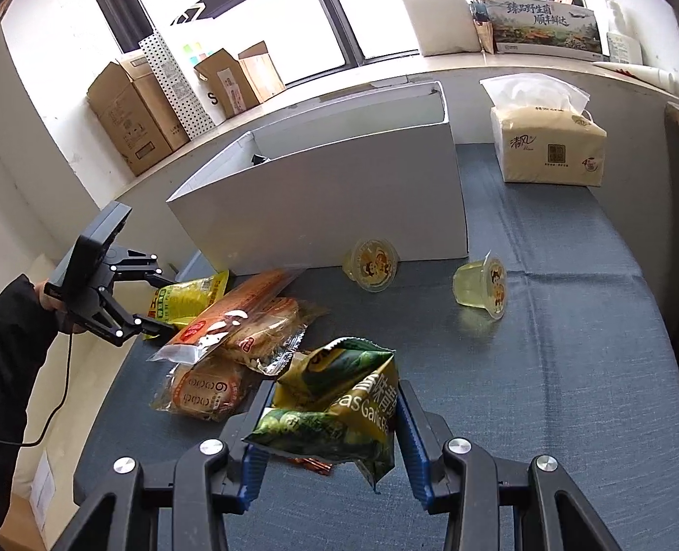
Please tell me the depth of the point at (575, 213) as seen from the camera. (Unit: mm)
239 millimeters

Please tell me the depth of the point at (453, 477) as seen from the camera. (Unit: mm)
62 millimeters

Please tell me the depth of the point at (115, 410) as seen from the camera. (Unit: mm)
251 millimeters

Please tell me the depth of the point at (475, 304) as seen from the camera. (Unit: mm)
193 millimeters

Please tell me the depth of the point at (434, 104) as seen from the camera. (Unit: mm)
326 millimeters

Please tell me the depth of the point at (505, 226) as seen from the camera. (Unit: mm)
260 millimeters

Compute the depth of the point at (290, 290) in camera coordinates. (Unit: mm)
293 millimeters

